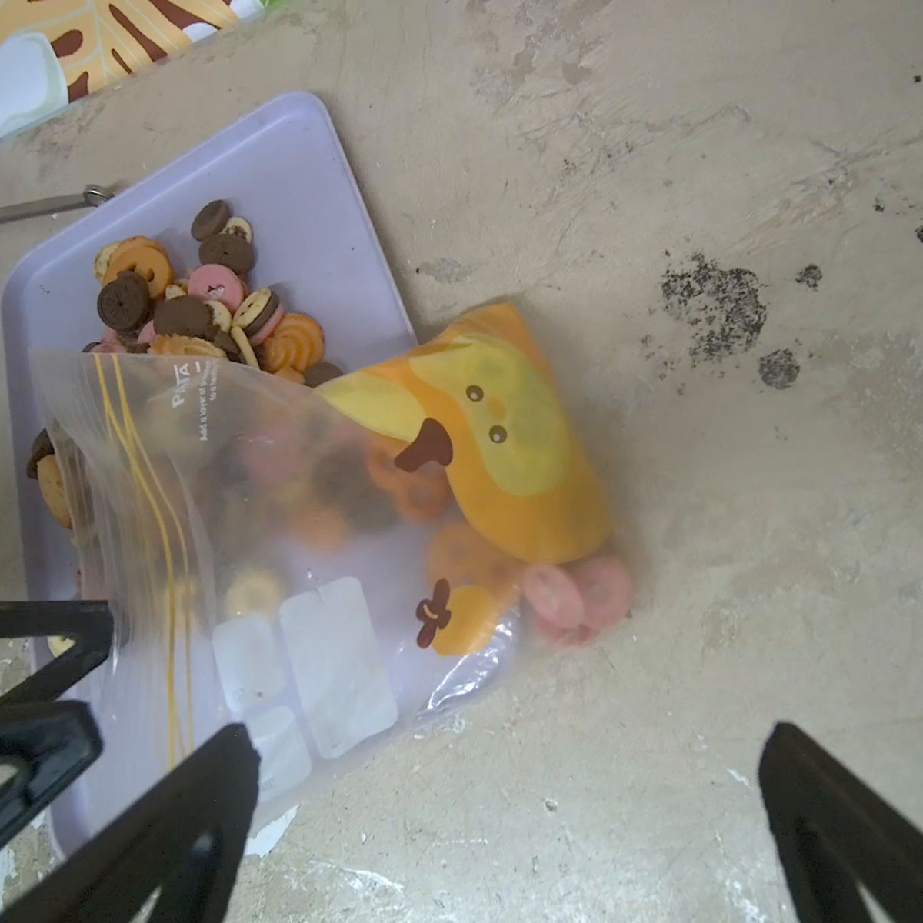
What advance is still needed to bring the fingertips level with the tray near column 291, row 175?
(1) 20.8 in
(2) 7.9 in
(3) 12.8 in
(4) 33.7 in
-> 3
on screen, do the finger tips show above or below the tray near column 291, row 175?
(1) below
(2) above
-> 1
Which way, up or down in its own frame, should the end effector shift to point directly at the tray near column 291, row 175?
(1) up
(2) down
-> 1
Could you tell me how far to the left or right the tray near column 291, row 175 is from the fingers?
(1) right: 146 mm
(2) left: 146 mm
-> 2
